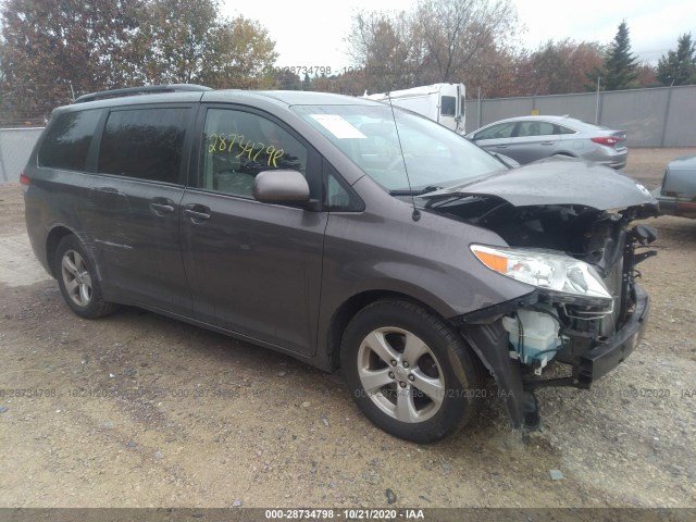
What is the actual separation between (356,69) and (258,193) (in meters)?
27.1

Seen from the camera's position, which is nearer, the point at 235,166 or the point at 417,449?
the point at 417,449

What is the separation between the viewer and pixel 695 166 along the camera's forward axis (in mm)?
5844

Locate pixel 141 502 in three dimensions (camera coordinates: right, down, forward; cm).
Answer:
(-95, 112, 241)

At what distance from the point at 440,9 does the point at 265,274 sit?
2920 centimetres

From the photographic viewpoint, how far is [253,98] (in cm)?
326

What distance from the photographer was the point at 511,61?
33250 millimetres

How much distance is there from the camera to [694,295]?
458cm

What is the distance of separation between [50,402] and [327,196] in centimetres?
220

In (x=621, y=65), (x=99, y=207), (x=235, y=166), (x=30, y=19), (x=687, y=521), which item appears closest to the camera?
(x=687, y=521)

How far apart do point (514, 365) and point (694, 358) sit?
1.93m

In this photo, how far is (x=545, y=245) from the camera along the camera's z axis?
2.76 m

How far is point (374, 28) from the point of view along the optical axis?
94.2ft

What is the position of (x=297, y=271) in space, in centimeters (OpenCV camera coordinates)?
(-29, 6, 295)

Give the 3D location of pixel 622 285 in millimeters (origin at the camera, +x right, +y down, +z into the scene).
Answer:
(1570, 140, 2986)

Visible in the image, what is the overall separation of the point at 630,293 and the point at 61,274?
4510mm

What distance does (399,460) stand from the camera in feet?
8.70

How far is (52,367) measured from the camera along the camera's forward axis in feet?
12.3

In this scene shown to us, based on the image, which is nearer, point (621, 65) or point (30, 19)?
point (30, 19)

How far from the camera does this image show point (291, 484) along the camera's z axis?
2508mm

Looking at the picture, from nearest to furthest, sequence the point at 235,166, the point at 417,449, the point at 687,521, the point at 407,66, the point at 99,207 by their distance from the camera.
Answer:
the point at 687,521, the point at 417,449, the point at 235,166, the point at 99,207, the point at 407,66

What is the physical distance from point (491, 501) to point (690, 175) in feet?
16.7

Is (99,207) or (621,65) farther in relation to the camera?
(621,65)
